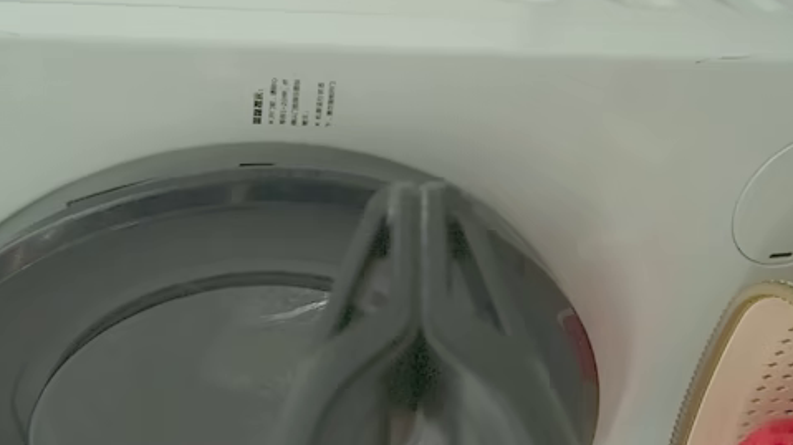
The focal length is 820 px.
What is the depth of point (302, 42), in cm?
42.9
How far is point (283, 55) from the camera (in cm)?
42.9
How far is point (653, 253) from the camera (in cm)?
52.6
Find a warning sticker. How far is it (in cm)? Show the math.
Position in the image: (298, 101)
Edges: (252, 102), (336, 102)
Span in the image = 336 - 252 = 84 px
Physical span ≈ 4.5 cm
Depth = focal length * physical span / span in the image = 820 * 4.5 / 84 = 43.9 cm
